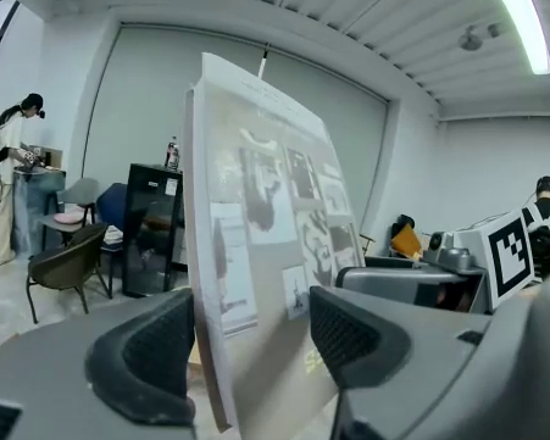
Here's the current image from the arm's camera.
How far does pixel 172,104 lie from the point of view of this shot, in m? 1.4
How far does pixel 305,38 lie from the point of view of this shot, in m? 1.3
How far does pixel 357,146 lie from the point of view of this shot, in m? 2.0
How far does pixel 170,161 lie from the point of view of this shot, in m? 1.0
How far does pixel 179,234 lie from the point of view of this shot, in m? 1.2
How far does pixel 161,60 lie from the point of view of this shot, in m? 1.2
